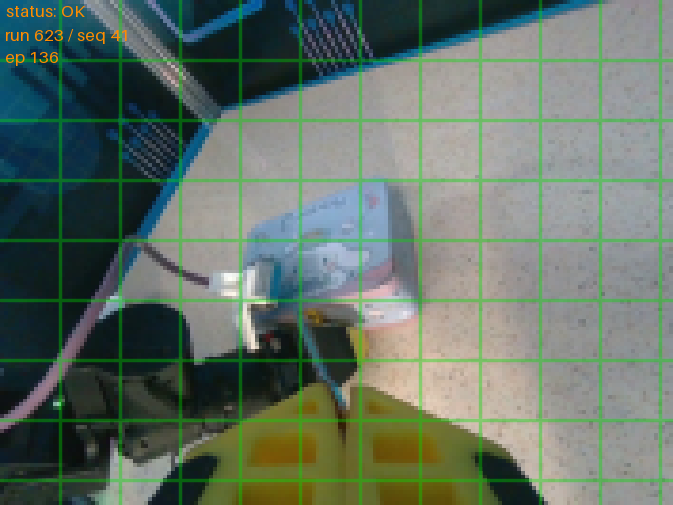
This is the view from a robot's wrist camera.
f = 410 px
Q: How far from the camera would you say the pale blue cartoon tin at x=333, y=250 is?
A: 37.8 centimetres.
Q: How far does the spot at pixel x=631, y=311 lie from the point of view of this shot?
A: 30.4 centimetres.
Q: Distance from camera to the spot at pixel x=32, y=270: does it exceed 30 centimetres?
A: Yes.
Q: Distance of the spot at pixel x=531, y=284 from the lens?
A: 35.4 centimetres.
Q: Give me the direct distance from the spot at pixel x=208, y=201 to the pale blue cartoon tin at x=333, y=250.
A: 42.0 centimetres.
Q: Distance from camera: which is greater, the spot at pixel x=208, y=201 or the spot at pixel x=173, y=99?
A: The spot at pixel x=173, y=99.
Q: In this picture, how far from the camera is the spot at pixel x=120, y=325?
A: 25.4 centimetres.
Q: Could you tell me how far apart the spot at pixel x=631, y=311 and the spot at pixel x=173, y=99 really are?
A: 90.6 centimetres.
